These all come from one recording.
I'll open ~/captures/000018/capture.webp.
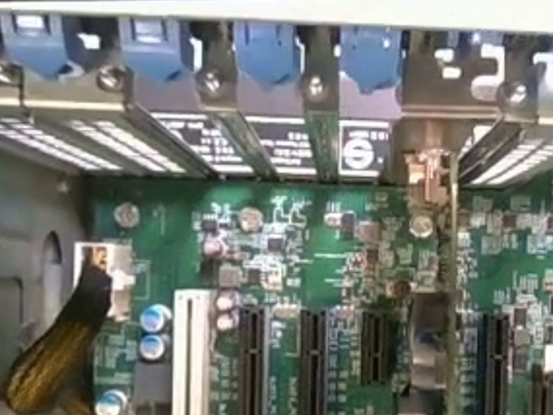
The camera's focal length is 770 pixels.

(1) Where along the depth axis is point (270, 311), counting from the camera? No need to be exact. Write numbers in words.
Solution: Twenty-six centimetres.
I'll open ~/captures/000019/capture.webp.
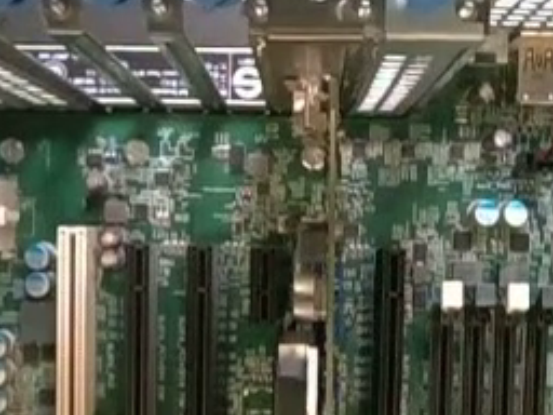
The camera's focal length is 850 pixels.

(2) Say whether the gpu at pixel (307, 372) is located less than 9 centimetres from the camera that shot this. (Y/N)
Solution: N.
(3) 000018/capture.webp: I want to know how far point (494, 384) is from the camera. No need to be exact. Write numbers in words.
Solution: Twenty-five centimetres.
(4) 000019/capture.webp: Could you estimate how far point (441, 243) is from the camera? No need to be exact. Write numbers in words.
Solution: Twenty-eight centimetres.
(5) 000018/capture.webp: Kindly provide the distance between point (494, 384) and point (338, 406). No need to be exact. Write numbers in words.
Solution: Five centimetres.
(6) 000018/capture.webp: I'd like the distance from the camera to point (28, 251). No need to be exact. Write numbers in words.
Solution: Twenty-four centimetres.
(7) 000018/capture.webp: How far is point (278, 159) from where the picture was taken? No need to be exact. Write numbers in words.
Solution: Twenty-two centimetres.
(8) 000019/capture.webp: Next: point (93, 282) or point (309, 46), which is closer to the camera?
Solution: Point (309, 46).
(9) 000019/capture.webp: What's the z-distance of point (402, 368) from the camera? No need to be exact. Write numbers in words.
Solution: Twenty-eight centimetres.
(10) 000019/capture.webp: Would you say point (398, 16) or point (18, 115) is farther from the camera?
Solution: Point (18, 115).
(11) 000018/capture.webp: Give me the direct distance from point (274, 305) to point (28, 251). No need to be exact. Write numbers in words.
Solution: Eight centimetres.
